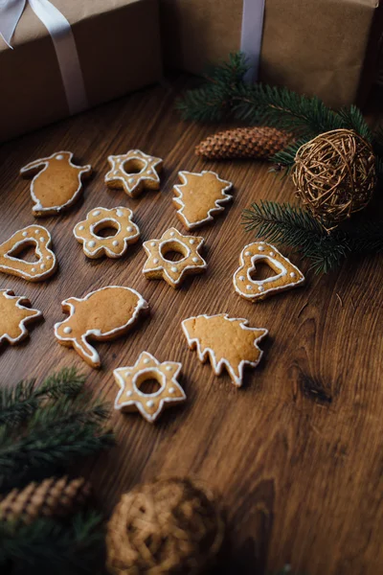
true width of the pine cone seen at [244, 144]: 1 inch
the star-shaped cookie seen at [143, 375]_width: 2 inches
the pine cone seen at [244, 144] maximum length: 3 inches
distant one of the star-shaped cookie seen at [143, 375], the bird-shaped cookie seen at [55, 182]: The bird-shaped cookie
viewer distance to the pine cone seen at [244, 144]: 31 inches
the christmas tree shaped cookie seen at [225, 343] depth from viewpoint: 27 inches
